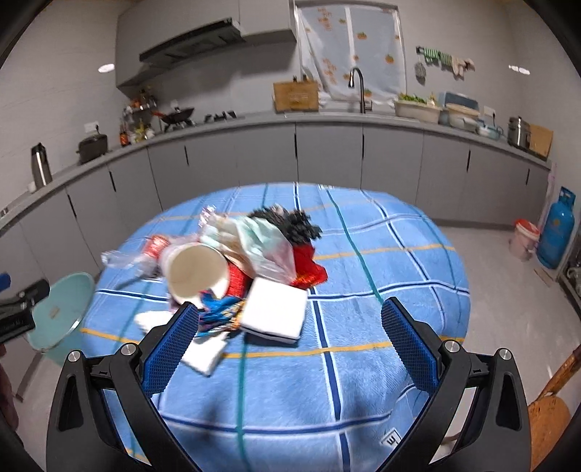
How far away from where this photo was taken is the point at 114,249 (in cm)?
129.0

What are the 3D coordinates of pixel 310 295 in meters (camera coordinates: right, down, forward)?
(0.028, 0.068, 0.262)

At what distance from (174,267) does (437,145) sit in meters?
1.609

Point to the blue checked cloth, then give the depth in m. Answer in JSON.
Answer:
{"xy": [399, 254], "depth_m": 0.304}

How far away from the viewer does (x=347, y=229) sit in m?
0.386

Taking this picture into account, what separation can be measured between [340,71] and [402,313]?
209.4 cm

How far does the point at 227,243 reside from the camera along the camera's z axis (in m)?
0.268

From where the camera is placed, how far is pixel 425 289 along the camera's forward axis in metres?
0.239

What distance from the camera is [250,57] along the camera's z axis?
1495 millimetres

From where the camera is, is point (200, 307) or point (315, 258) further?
point (315, 258)

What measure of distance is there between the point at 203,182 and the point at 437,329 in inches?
67.71

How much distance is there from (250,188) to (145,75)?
215.9 centimetres

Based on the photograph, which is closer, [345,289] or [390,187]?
[345,289]

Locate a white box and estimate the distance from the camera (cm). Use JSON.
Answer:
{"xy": [274, 310], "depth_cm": 20.3}

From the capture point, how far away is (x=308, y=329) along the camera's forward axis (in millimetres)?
217

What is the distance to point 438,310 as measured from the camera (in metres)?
0.212

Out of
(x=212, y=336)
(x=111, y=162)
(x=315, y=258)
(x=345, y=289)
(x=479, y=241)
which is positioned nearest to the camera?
(x=212, y=336)

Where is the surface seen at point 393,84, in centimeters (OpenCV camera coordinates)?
(93.0, -135.2, 146.6)

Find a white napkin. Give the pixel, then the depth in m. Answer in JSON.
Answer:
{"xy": [203, 354], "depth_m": 0.178}

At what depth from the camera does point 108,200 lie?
3.917ft

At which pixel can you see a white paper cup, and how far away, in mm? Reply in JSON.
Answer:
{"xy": [194, 272], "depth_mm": 217}

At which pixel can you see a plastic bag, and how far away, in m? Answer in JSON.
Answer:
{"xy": [254, 247], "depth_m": 0.228}

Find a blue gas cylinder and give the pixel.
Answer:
(555, 232)
